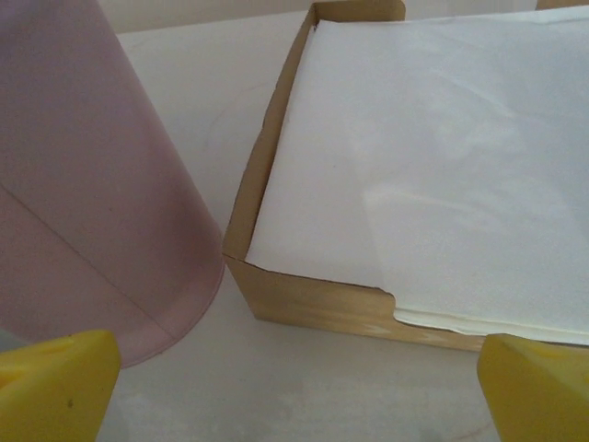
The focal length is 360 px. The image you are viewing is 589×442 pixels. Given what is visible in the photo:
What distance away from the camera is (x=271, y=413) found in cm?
14.4

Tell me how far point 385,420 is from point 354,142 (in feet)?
0.38

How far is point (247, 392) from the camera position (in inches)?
5.92

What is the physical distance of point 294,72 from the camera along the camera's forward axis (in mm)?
211

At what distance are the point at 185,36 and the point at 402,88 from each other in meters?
0.28

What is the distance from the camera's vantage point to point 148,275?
0.451ft

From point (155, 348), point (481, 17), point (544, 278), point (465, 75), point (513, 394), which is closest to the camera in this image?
point (513, 394)

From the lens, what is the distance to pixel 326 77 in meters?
0.20

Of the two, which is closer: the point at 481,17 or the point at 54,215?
the point at 54,215

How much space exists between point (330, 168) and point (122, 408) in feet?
0.45

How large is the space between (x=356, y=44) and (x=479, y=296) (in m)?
0.17

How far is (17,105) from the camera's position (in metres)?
0.08

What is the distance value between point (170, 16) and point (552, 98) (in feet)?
1.27

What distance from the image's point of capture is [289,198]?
15.2 cm

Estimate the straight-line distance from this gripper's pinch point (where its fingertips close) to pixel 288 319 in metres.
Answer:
0.06

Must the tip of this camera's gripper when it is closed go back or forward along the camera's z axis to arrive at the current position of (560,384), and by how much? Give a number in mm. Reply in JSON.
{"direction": "back", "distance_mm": 27}

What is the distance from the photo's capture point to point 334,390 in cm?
14.5

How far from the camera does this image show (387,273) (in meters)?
0.12

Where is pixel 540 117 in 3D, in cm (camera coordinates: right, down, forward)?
(11.3, -4.7, 16.3)

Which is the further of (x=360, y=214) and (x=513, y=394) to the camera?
(x=360, y=214)

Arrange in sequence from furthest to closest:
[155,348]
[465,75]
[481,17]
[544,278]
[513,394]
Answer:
[481,17], [465,75], [155,348], [544,278], [513,394]

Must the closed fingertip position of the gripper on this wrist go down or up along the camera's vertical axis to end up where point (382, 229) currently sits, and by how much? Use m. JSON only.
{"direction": "up", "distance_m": 0.030}

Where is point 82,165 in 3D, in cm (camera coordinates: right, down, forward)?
(-5.9, -1.6, 10.0)

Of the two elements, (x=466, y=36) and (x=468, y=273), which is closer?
(x=468, y=273)

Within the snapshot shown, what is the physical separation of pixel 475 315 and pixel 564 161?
80 millimetres

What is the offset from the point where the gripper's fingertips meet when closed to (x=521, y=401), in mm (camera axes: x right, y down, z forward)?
(48, 5, -16)

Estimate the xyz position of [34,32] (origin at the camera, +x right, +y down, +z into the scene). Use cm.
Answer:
(-5.9, -4.3, 8.1)
